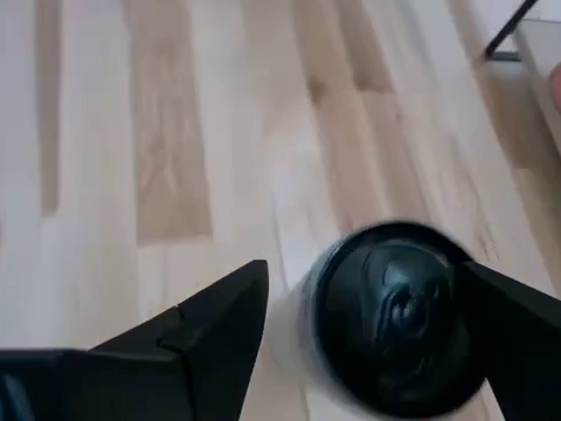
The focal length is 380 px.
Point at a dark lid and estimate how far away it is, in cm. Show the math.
Position in the image: (390, 335)
Edge pixels: (315, 329), (459, 314)
Size in the image = sqrt((459 - 315)^2 + (329 - 314)^2) = 145 px
Physical size ≈ 3.9 cm
Depth = focal length * physical size / size in the image = 380 * 3.9 / 145 = 10.2 cm
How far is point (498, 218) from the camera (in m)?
0.325
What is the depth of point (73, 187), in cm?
24.7
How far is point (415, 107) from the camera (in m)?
0.343
